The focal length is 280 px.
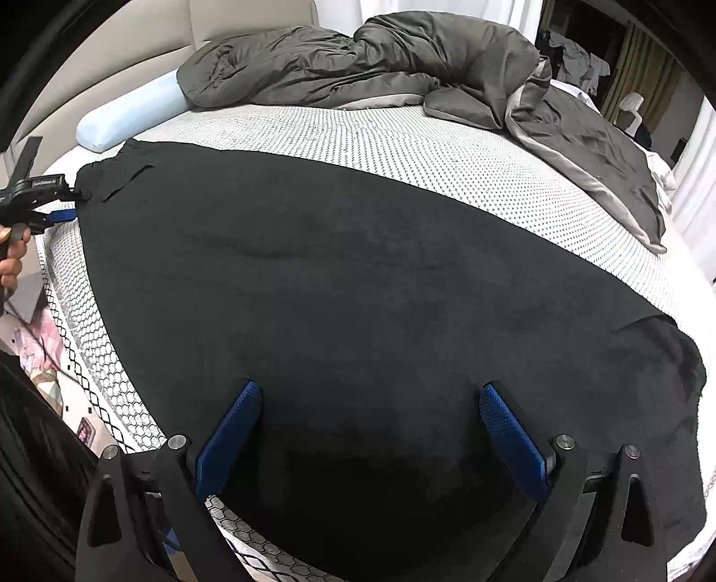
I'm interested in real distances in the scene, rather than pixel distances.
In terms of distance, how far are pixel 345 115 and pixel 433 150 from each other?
245 mm

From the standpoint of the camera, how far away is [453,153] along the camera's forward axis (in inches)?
15.16

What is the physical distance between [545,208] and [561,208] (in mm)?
50

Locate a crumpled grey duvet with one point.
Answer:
(358, 58)

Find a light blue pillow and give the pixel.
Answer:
[130, 117]

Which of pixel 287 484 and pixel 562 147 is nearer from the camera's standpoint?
pixel 287 484

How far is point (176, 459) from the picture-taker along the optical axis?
0.187ft

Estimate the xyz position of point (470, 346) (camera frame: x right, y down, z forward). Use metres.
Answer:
(0.057, 0.024, 0.144)

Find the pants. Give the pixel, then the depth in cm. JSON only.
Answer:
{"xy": [336, 269], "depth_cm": 17.2}

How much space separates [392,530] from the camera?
0.085 meters

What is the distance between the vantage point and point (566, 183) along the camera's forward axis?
0.409 meters

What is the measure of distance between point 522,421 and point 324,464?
0.081 m

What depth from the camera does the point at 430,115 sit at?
549 millimetres

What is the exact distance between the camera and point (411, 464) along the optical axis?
0.105 metres

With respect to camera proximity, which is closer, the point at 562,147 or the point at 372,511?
the point at 372,511

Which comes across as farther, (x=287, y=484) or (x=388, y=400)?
(x=388, y=400)

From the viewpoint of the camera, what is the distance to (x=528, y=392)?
0.128 meters

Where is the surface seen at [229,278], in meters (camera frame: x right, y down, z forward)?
(-0.089, -0.016, 0.162)

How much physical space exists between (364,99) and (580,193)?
1.736ft

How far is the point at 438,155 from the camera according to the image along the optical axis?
14.66 inches
